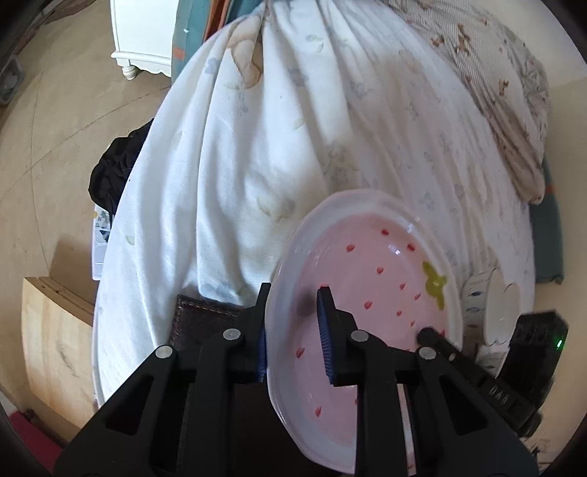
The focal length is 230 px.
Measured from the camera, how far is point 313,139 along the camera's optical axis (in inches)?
5.74

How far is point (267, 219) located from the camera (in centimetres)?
13.2

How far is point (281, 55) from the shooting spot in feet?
0.441

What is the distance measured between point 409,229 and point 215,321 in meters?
0.161

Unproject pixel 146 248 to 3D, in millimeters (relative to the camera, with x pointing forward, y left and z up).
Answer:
(101, 79, -7)

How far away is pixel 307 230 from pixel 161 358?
0.090m

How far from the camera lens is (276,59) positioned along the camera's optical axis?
0.436 ft

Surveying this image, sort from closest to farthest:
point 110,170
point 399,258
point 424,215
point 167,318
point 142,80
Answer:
point 167,318
point 399,258
point 424,215
point 110,170
point 142,80

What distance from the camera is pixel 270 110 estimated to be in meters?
0.134

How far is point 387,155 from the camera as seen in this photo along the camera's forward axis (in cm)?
18.9

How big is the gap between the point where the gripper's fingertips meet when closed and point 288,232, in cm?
3.8

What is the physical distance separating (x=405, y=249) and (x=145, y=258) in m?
0.188

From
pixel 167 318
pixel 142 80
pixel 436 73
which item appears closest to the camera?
pixel 167 318

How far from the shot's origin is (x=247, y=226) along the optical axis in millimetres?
126

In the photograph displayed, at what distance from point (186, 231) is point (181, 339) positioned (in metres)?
0.060

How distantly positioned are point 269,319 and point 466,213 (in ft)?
1.077

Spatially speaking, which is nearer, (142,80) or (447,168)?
(447,168)

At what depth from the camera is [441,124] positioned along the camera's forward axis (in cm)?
25.4

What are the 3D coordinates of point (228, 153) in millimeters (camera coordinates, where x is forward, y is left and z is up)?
(121, 39, 48)

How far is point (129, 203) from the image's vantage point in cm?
10.5

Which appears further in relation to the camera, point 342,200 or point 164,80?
point 164,80

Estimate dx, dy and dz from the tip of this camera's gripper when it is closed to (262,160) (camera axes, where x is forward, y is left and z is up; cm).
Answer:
(0.2, 2.0, 8.1)

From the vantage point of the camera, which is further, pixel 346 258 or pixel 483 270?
pixel 483 270

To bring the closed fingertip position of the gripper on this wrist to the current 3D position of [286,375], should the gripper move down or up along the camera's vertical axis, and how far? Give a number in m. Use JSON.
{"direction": "down", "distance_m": 0.030}

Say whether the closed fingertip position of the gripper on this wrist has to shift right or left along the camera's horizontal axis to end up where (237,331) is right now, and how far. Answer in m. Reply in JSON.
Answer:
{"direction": "left", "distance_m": 0.021}

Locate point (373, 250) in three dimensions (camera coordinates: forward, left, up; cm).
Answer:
(15.7, -5.7, -1.1)

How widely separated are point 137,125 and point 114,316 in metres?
0.615
